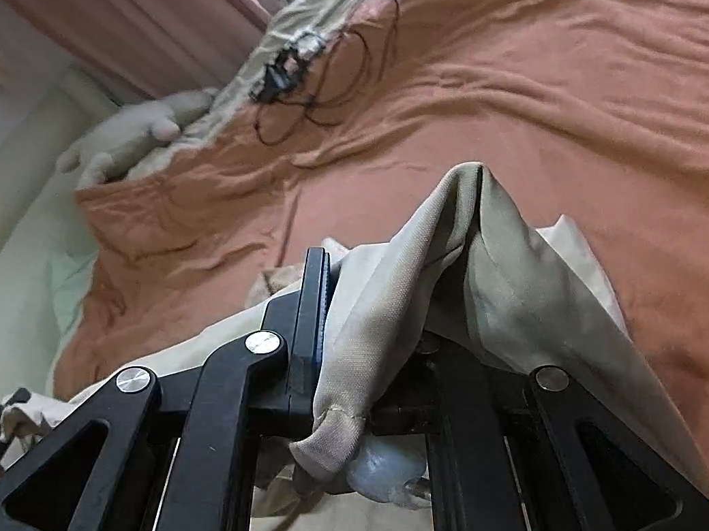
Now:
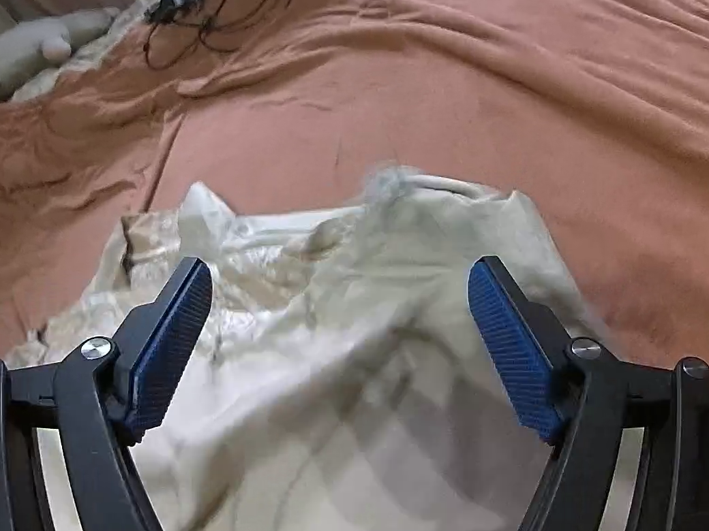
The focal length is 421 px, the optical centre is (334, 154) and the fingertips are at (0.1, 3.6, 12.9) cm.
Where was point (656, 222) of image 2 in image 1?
[664, 229]
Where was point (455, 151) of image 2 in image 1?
[526, 195]
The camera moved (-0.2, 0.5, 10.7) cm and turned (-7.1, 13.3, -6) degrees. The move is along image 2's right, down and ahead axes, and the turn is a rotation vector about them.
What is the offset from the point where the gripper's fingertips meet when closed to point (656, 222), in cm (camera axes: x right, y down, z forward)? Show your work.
Match in image 1: (664, 229)
Lens distortion: too large to triangulate
Depth by eye ≈ 18.2 cm
Right of the camera ≈ 18.0 cm
Down from the camera ≈ 3.8 cm
Offset = (right, down, depth) - fingertips = (18.0, 3.8, 18.2) - (0.1, 3.6, 12.9) = (17.9, 0.2, 5.3) cm
Between the fingers? no
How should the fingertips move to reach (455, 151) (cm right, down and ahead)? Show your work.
Match in image 1: (526, 195)
Lens distortion: too large to triangulate
Depth by eye ≈ 29.3 cm
Right of the camera ≈ 8.7 cm
Down from the camera ≈ -0.2 cm
Offset = (right, down, depth) - fingertips = (8.7, -0.2, 29.3) - (0.1, 3.6, 12.9) = (8.6, -3.8, 16.4) cm
Between the fingers? no
